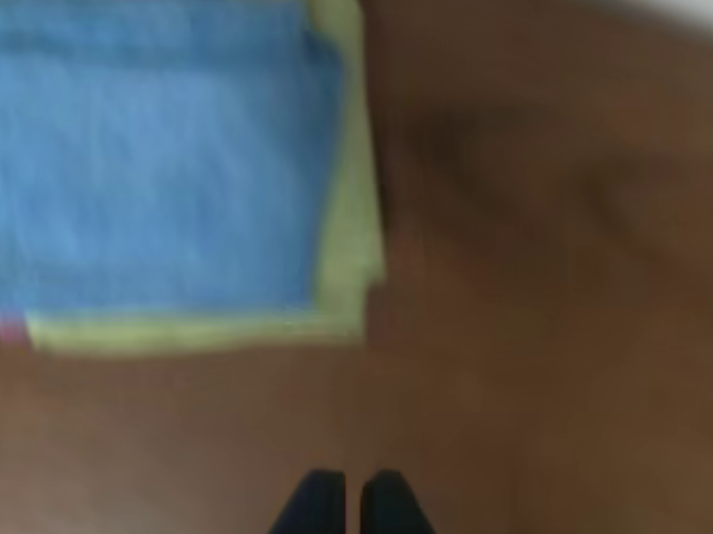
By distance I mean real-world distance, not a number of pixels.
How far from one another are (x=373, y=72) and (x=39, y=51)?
168 millimetres

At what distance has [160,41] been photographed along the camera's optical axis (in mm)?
278

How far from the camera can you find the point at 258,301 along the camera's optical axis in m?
0.290

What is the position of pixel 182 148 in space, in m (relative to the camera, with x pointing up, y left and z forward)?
(0.043, 0.063, 0.280)

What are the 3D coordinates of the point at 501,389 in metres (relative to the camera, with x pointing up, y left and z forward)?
(-0.059, -0.070, 0.377)

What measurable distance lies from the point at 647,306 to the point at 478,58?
15.3 centimetres

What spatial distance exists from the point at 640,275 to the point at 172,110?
249mm

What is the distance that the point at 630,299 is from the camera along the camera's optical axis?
0.393 metres

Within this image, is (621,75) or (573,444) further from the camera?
(621,75)

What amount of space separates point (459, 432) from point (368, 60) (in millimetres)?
188

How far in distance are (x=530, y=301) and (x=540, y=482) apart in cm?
8.6

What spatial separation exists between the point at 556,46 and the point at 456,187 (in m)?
0.097

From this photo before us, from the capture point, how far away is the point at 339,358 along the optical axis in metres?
0.368

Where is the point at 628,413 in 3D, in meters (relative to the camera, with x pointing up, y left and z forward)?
(-0.072, -0.133, 0.384)

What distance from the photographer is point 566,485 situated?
0.375 meters

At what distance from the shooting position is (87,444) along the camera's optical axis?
1.136 ft

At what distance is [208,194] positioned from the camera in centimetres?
28.1

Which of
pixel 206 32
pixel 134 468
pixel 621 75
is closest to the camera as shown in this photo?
pixel 206 32

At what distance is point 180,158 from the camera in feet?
0.921

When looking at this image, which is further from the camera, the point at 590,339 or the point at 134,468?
the point at 590,339

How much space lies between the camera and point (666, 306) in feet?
1.297

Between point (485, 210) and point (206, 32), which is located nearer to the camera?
point (206, 32)

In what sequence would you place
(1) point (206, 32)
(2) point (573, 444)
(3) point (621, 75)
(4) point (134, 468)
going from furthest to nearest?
(3) point (621, 75)
(2) point (573, 444)
(4) point (134, 468)
(1) point (206, 32)
